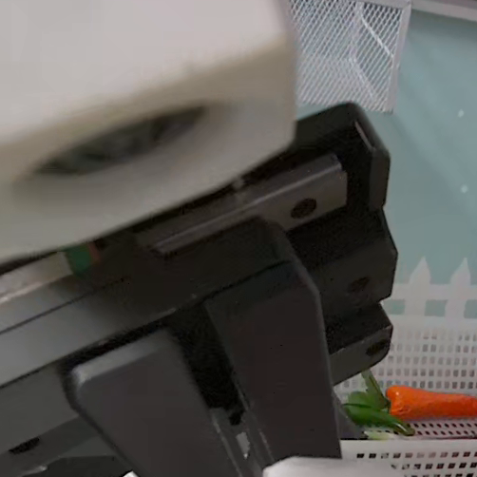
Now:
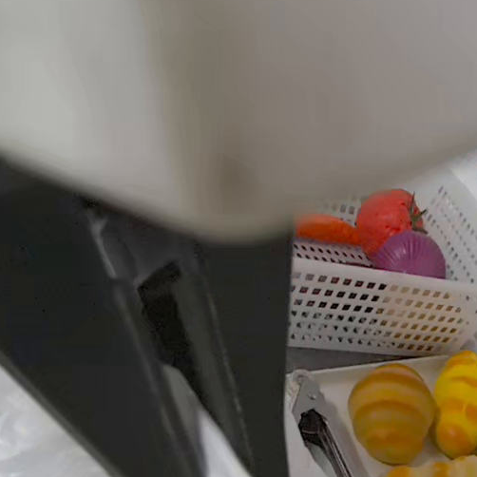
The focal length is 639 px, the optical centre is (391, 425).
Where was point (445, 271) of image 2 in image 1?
out of view
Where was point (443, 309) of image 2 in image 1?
out of view
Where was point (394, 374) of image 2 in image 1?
out of view
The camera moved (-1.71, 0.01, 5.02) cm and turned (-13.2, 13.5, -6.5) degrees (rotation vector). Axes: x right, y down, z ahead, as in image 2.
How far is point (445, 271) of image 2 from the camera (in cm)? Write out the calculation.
In image 1: out of view, so can't triangulate
Depth ≈ 64.4 cm
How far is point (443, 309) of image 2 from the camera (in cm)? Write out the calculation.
In image 1: out of view, so can't triangulate
Depth ≈ 55.9 cm
